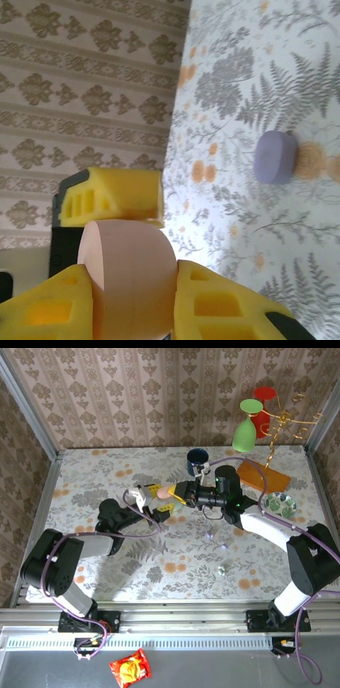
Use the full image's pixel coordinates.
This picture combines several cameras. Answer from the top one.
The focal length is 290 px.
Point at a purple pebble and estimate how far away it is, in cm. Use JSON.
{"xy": [275, 158], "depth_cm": 30.5}
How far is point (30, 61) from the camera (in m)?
0.610
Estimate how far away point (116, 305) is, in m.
0.077
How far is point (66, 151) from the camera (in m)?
0.664
